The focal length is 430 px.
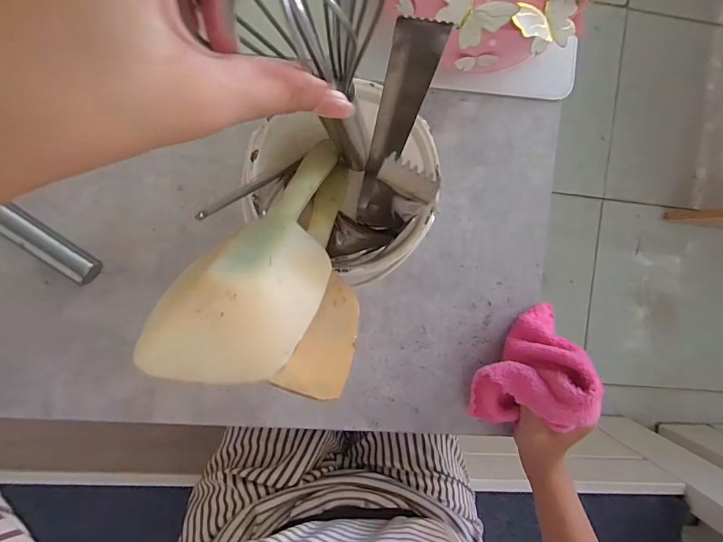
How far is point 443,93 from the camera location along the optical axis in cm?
38.8

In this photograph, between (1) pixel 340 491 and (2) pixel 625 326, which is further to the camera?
(2) pixel 625 326

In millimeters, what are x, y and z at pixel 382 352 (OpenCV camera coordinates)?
(19, 76, 400)

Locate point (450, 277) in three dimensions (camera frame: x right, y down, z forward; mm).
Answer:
(84, 6, 400)

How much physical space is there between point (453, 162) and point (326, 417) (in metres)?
0.26

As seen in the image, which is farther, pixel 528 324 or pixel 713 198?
pixel 713 198

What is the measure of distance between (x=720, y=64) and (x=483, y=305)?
4.075 feet

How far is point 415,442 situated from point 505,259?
229 millimetres

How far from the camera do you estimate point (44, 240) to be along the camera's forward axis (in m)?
0.34

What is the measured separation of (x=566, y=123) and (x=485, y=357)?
743 millimetres

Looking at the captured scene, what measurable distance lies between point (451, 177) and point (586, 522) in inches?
13.67

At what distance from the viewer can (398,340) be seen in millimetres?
402

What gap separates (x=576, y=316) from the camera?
934 mm

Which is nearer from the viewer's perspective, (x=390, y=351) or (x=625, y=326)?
(x=390, y=351)

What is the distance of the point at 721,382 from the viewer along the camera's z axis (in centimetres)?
101.0

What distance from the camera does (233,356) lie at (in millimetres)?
132

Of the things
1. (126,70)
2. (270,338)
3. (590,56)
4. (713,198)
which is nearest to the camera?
(126,70)

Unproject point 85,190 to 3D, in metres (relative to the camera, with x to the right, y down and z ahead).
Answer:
(-0.233, -0.069, 0.365)

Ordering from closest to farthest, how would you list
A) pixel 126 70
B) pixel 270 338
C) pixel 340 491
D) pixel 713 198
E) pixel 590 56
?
pixel 126 70, pixel 270 338, pixel 340 491, pixel 590 56, pixel 713 198

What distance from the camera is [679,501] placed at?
67.3 cm

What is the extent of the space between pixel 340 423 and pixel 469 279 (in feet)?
0.59

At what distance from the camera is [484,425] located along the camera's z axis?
41.4 cm

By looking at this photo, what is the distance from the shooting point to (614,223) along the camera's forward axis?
3.014ft
